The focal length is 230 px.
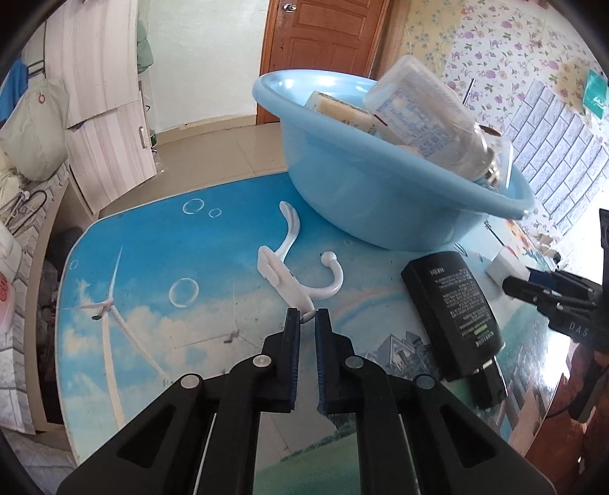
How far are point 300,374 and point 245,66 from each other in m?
1.561

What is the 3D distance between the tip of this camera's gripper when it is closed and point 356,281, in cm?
4.6

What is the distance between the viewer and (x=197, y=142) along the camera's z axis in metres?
1.193

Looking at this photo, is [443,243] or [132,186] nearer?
[443,243]

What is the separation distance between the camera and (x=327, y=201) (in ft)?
0.505

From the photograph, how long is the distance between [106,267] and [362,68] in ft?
6.483

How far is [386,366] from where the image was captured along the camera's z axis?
0.121m

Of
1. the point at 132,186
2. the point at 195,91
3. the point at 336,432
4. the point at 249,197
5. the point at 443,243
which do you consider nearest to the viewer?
the point at 336,432

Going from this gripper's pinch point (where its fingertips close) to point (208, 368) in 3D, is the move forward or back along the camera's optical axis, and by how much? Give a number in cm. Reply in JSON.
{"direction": "back", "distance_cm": 2.3}

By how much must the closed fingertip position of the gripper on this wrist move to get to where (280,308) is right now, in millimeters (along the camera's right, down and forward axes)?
(-15, -3, 6)

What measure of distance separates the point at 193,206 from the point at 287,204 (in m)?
0.080

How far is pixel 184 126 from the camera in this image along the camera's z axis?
3.812 ft

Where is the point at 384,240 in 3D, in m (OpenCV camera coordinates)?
(0.054, -0.010, 0.155)

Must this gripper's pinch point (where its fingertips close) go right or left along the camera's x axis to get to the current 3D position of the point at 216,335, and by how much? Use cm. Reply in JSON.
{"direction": "left", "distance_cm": 5.0}

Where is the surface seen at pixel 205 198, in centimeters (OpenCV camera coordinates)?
(-8.7, -4.8, 18.5)

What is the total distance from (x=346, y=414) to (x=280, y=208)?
0.153 m

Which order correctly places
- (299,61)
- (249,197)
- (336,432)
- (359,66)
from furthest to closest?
(359,66), (299,61), (249,197), (336,432)

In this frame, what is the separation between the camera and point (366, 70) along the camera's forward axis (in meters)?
1.368

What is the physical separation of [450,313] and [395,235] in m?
0.062

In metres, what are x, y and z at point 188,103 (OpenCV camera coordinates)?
(-0.711, -0.914, 1.063)

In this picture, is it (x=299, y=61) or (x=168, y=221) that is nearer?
(x=168, y=221)

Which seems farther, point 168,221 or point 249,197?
point 249,197

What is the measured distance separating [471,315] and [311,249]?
12.3 cm

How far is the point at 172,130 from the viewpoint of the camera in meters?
1.133

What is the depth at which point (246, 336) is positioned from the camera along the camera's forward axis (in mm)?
123

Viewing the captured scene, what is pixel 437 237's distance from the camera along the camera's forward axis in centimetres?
13.8

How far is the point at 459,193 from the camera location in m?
0.079
